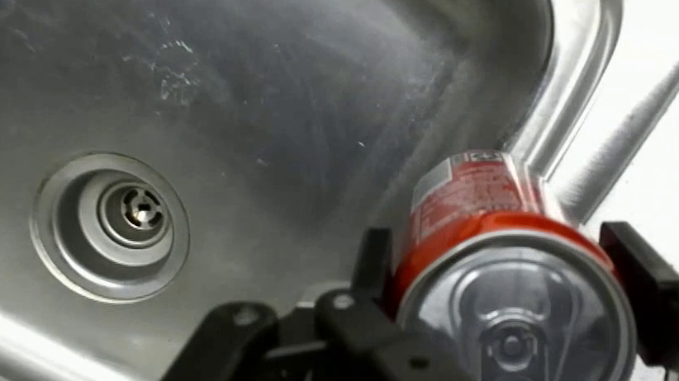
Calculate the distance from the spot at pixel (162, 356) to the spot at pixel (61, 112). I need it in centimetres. 19.4 centimetres
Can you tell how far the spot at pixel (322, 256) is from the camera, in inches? 16.9 inches
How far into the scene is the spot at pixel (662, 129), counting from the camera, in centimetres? 25.7 centimetres
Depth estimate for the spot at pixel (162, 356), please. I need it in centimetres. 47.2 centimetres
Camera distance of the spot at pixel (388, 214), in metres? 0.407 metres
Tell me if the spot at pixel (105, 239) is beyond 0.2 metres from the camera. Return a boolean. true
